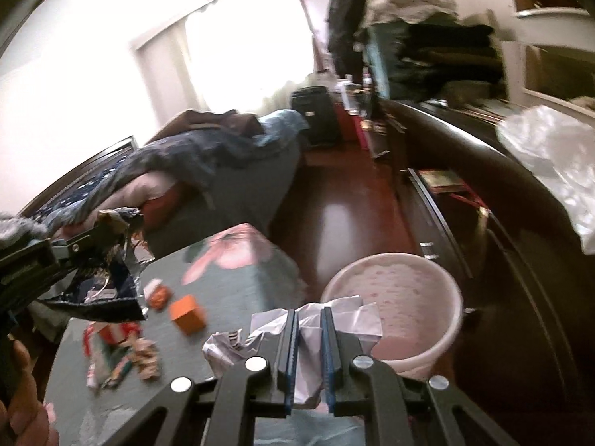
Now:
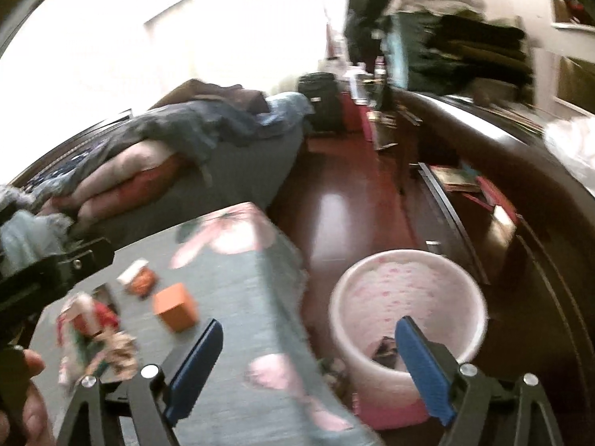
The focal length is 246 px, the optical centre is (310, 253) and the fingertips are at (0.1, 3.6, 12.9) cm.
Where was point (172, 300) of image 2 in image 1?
[184, 309]
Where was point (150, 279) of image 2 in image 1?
[165, 295]
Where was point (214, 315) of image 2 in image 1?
[220, 319]
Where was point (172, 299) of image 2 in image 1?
[184, 308]
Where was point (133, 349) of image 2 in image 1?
[153, 351]
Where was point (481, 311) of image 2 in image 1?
[457, 304]
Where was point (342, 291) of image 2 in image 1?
[330, 295]
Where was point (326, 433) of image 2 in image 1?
[313, 413]
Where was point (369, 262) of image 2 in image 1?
[355, 266]
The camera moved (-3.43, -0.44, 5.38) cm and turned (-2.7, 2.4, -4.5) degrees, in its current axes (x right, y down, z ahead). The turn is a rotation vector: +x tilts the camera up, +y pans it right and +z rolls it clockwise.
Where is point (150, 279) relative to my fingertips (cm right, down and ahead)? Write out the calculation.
In image 1: (165, 295)
Lens distortion: too large to triangulate
Depth ≈ 28.3 cm
Right of the camera ≈ -21.9 cm
Down from the camera ≈ 3.6 cm
From the fingertips = (right, down, depth) − fingertips = (-21.9, 3.6, 28.3) − (0.1, 3.6, 12.9) = (-22.0, 0.0, 15.4) cm
Would the fingertips close on that exact spot? no
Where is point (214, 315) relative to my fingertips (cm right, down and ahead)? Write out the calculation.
In image 1: (220, 319)
Lens distortion: small
Without the rotation = (220, 319) rotated by (2.7, -2.4, 4.5) degrees = (205, 300)
Parallax in y = 300 − 315 = -15 px
Pixels from centre = 300 − 253 = 47 px
Depth = (focal length × move down − pixels from centre × move ahead) / parallax = (246 × (-0.44) − 47 × 5.38) / (-15) = (-108.24 − 252.86) / (-15) = -361.1 / (-15) = 24.1 cm
Right of the camera ≈ -10.2 cm
Down from the camera ≈ 6.6 cm
From the fingertips = (right, down, depth) − fingertips = (-10.2, 6.6, 24.1) − (0.1, 3.6, 12.9) = (-10.3, 3.0, 11.2) cm
Would the fingertips close on that exact spot? no
